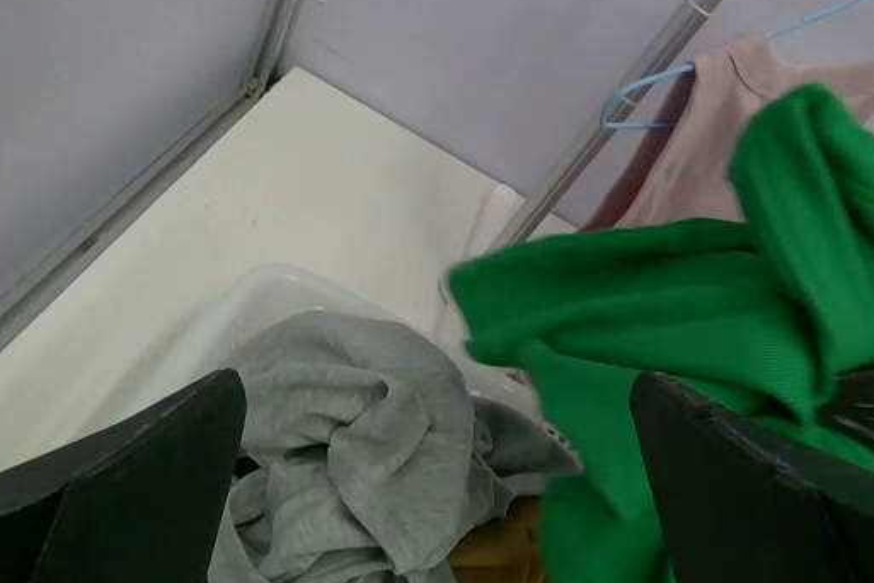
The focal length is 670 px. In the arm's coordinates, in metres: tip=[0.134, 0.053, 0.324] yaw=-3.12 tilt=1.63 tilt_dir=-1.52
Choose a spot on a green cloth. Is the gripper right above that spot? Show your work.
Green cloth: at (837, 277)
Spot straight below the gripper: below the picture
Error right in the picture ≈ 0.127 m
Error up in the picture ≈ 0.068 m
Picture right, in the arm's axes = (cos(yaw), sin(yaw)) = (cos(-3.12), sin(-3.12)) = (-1.000, -0.022)
Picture up, in the arm's axes = (-sin(yaw), cos(yaw)) = (0.022, -1.000)
Move = error right × picture right + error up × picture up = 0.127 × (-1.000, -0.022) + 0.068 × (0.022, -1.000) = (-0.126, -0.071) m
New position = tip + move = (0.134, 0.053) + (-0.126, -0.071) = (0.008, -0.018) m
Length of the move = √((-0.126)² + (-0.071)²) = 0.145 m
Lined up (within 0.02 m)? 0.145 ≥ 0.02, so no
